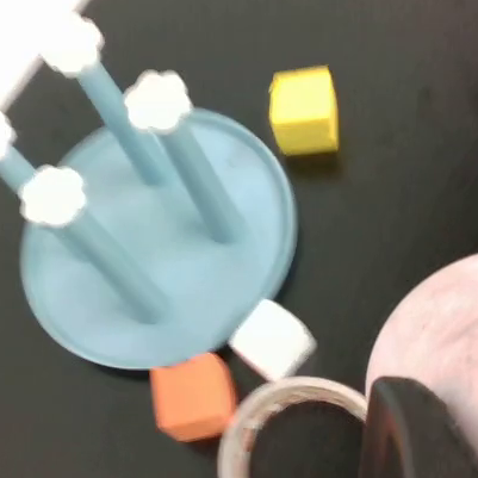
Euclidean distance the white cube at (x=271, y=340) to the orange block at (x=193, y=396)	0.05 m
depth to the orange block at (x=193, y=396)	0.39 m
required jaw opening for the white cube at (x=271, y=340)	0.04 m
